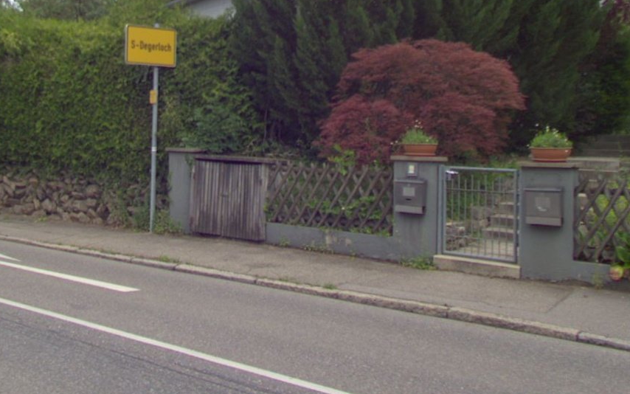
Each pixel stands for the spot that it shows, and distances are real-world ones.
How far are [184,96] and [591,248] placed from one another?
6315 mm

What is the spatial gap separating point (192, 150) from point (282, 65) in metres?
1.90

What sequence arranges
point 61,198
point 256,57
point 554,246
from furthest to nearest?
point 61,198 > point 256,57 > point 554,246

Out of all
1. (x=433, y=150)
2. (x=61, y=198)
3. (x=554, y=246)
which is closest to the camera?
(x=554, y=246)

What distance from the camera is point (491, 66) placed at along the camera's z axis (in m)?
10.6

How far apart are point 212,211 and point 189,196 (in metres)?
0.53

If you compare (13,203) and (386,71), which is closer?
(386,71)

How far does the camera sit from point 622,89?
1633 cm

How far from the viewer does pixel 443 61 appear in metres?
11.1

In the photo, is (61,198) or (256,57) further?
(61,198)

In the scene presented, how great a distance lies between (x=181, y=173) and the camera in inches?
452

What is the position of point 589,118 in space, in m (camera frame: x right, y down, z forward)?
(5.37, -1.57, 15.78)

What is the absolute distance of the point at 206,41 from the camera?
12017 mm

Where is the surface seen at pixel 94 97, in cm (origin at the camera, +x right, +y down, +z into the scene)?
(-378, -164, 1222)

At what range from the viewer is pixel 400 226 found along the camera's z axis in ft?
31.7

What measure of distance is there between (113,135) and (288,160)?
3.23 metres

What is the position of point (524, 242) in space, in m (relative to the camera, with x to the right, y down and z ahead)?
(2.31, 0.47, 8.99)

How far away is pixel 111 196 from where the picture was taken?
12.5 metres

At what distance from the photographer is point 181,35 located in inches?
470

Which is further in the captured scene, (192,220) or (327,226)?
(192,220)

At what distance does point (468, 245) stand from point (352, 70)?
287 cm

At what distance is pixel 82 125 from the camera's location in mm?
12525

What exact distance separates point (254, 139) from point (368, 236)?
10.3 ft
